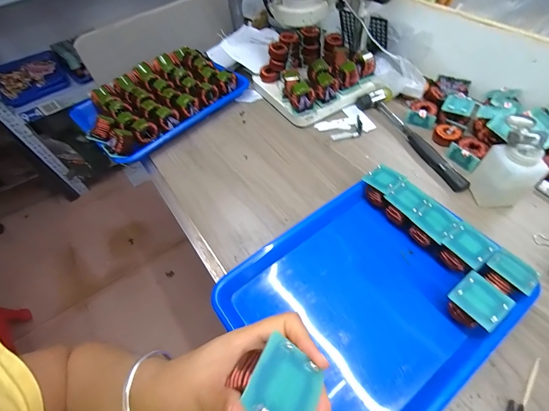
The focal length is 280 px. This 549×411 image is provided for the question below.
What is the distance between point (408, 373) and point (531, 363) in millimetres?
134

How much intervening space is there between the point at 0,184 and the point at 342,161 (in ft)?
5.672

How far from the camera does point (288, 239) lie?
1.315 ft

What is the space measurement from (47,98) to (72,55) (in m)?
0.252

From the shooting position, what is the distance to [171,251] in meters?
1.269

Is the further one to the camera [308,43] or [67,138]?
[67,138]

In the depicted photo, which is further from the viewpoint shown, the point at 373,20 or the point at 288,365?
the point at 373,20

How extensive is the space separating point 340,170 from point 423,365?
1.007 feet

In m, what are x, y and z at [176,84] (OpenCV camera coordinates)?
(-0.219, -0.270, 0.635)

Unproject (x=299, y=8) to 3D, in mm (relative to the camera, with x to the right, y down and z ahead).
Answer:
(42, -325, 469)

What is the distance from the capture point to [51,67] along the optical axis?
1319mm

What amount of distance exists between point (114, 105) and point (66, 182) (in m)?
1.207

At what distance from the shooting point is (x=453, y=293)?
0.318m

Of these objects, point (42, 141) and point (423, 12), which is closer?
point (423, 12)

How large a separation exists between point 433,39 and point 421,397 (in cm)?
64.0

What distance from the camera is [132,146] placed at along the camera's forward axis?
1.761ft

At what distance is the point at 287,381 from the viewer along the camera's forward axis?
167mm

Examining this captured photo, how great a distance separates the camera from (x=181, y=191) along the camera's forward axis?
1.705ft

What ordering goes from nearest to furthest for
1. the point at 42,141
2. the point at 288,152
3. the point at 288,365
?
the point at 288,365, the point at 288,152, the point at 42,141

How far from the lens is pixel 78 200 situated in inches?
62.50

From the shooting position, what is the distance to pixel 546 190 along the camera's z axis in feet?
1.409

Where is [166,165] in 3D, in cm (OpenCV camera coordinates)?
(-21.0, -7.8, 55.3)

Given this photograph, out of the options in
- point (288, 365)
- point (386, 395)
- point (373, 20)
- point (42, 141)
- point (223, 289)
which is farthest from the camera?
point (42, 141)
